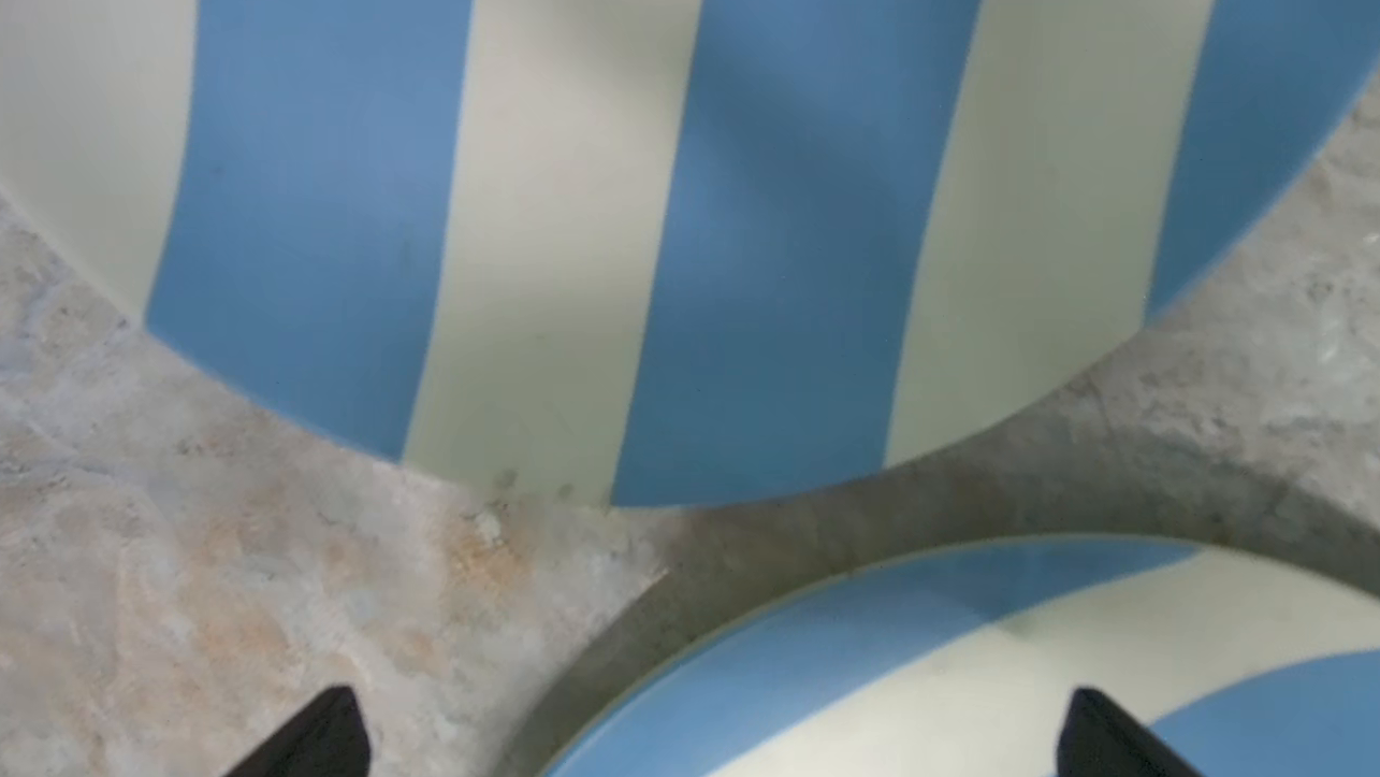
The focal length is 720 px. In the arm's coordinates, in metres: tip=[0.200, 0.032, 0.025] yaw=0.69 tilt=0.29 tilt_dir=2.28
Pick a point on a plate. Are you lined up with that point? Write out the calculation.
Plate: at (642, 62)
Spot straight below the gripper: (713, 634)
Offset right in the image: about -0.010 m
Offset up in the image: about 0.079 m
Image right, in the arm's axes = (cos(yaw), sin(yaw)) = (cos(0.69), sin(0.69)) = (0.771, 0.637)
Image up, in the arm's axes = (-sin(yaw), cos(yaw)) = (-0.637, 0.771)
Move = offset right * image right + offset up * image up = -0.010 * (0.771, 0.637) + 0.079 * (-0.637, 0.771) = (-0.058, 0.055) m
Goal = tip + move = (0.200, 0.032) + (-0.058, 0.055) = (0.142, 0.087) m
Distance to move = sqrt((-0.058)^2 + 0.055^2) = 0.080 m
Lined up (within 0.02 m)? 0.080 >= 0.02, so no
